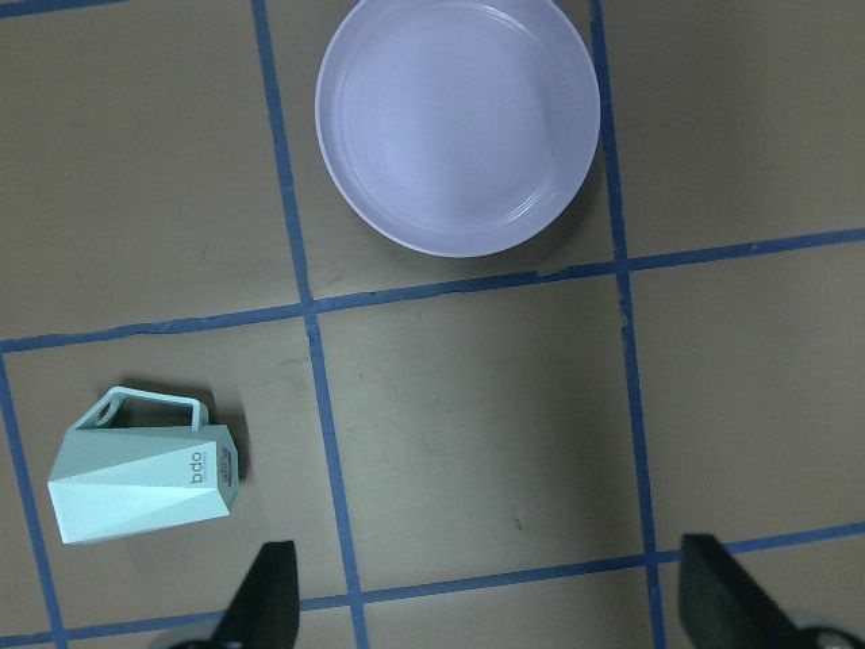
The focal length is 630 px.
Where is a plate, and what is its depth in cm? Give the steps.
Position in the image: (457, 107)
Edge pixels: (316, 128), (598, 128)
Span in pixels = 598 - 316 = 282 px
Physical span ≈ 19.8 cm
Distance from the camera = focal length · physical span / span in pixels = 630 · 19.8 / 282 = 44.2 cm
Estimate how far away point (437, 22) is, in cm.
44.6
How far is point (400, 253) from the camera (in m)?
0.47
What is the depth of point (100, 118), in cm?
45.7
